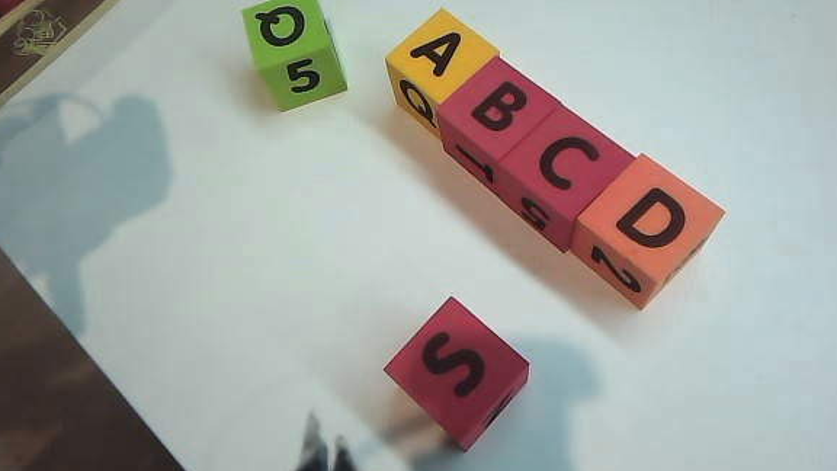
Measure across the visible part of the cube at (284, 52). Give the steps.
Real span ~ 5.1 cm
Endpoints: (254, 63), (331, 37)
Span in pixels = sqrt((331 - 254)**2 + (63 - 37)**2) = 81 px
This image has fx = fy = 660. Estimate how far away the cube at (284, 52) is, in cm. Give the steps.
Distance = focal length * real span / span in pixels = 660 * 5.1 / 81 = 41.6 cm
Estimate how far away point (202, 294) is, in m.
0.41
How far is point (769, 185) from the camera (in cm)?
37.9
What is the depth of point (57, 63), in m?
0.52
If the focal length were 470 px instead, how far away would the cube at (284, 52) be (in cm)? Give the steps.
Distance = focal length * real span / span in pixels = 470 * 5.1 / 81 = 29.6 cm
